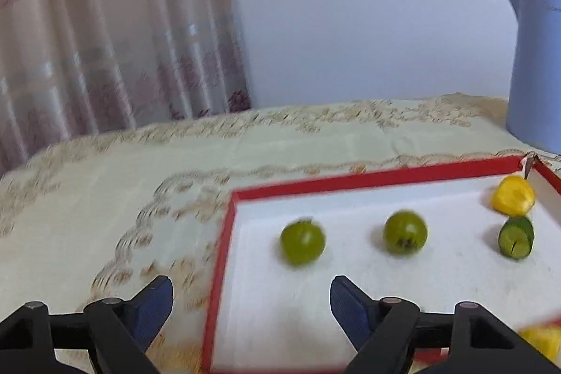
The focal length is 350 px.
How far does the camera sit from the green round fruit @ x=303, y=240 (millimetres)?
253 millimetres
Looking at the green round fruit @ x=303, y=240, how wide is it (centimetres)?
3.3 centimetres
